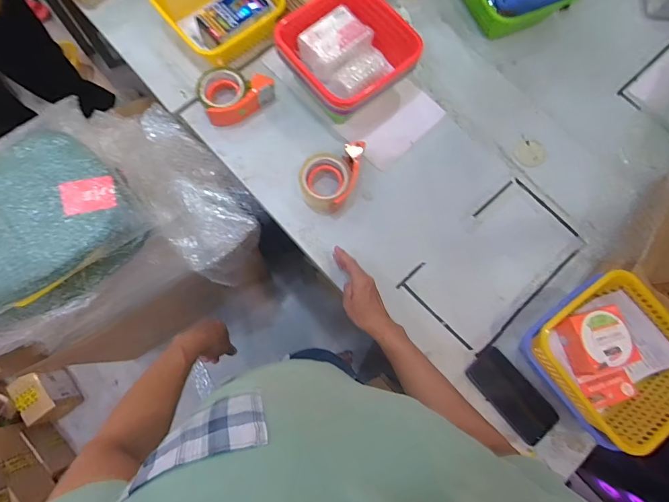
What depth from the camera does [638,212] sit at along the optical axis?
0.789 m

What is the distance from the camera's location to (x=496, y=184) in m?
0.807

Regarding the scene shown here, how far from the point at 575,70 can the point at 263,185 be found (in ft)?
2.577

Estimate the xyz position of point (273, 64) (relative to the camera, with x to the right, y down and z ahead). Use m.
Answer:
(-0.135, -0.405, 0.826)

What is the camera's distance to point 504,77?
0.861 meters

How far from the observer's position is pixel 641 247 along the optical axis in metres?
0.747

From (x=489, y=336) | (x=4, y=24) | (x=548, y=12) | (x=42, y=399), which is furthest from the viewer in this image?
(x=42, y=399)

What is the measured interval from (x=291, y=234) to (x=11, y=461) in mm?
1082

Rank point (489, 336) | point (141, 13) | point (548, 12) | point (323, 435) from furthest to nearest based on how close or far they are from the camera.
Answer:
point (548, 12), point (141, 13), point (489, 336), point (323, 435)

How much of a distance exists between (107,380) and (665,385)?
1555 millimetres

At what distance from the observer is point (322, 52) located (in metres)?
0.743

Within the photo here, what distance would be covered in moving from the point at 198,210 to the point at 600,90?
97.0cm

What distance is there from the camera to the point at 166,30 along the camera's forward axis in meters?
0.838

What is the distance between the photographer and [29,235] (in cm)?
66.0

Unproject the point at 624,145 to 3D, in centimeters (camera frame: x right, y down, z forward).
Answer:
(63.3, -23.2, 87.1)

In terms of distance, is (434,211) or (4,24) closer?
(434,211)

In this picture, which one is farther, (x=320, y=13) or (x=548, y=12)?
(x=548, y=12)

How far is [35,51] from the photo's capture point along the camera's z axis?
1161mm

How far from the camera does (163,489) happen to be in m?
0.216

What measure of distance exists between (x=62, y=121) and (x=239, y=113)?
1.126 feet

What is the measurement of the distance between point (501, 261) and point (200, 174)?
2.220 feet

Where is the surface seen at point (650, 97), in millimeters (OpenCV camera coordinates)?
(688, -335, 871)

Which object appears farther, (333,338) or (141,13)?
(333,338)
